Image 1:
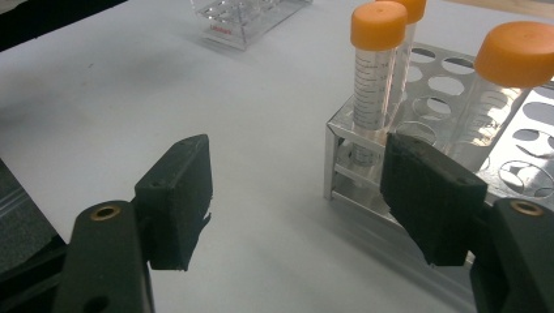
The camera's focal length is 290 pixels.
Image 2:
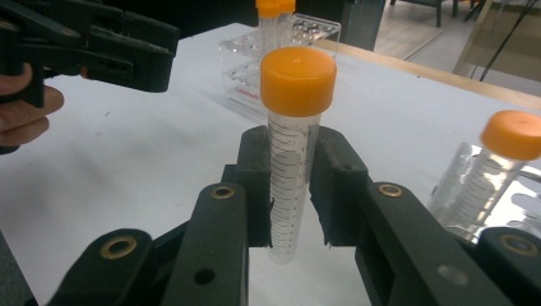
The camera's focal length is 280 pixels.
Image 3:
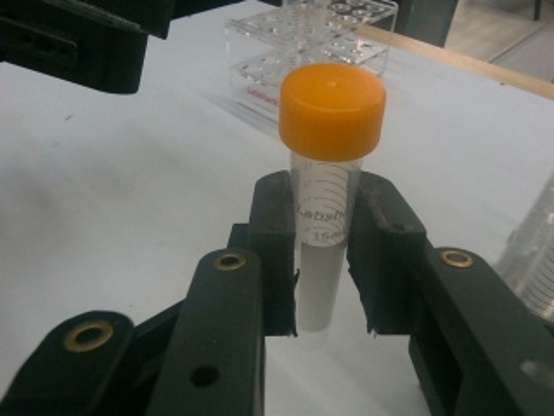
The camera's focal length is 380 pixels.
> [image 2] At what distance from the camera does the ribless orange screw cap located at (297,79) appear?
around 0.061 metres
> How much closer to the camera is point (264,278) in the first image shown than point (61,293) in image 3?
0.038 metres
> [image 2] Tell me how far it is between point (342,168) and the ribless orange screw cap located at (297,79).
around 0.027 metres
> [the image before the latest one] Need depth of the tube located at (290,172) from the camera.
around 0.084 metres
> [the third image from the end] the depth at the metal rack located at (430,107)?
around 0.154 metres
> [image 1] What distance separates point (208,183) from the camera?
around 0.098 metres
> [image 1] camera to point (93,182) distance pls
around 0.236 metres
